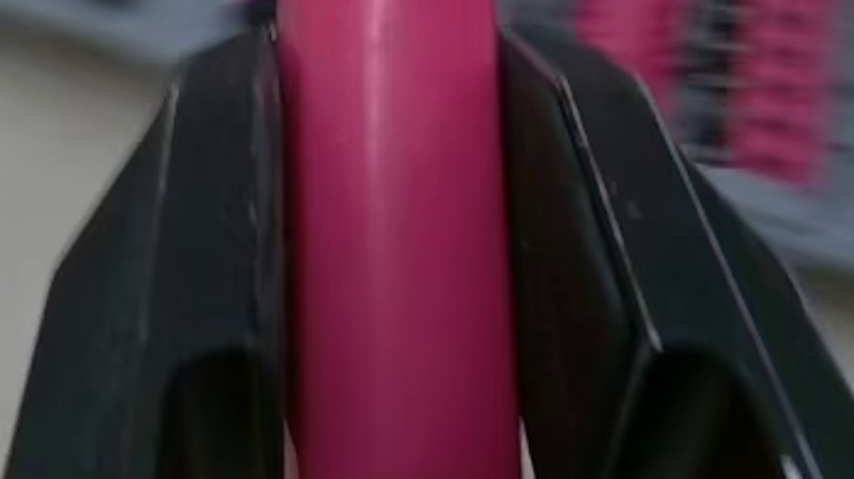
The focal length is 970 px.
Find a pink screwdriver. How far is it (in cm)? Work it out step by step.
Location: (397, 130)
Endpoints: (281, 71), (498, 65)
Apparent span = sqrt((498 - 281)**2 + (71 - 65)**2) = 217 px
Actual span ~ 1.9 cm
Depth = focal length * actual span / apparent span = 970 * 1.9 / 217 = 8.5 cm
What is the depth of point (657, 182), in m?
0.07
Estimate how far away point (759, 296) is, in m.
0.06
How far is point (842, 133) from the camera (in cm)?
20.1
